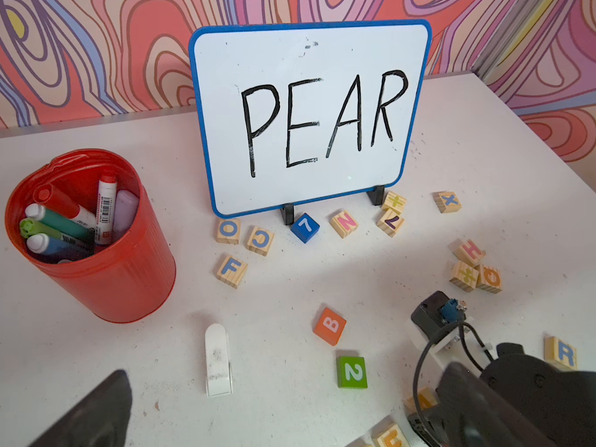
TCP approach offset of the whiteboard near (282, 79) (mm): 314
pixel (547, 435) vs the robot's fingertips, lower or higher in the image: lower
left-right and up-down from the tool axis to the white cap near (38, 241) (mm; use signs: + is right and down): (-188, 33)
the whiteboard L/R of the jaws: right
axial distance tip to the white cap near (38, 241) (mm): 142
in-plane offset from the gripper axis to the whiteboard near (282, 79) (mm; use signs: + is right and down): (11, -69)
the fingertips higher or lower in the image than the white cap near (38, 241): lower
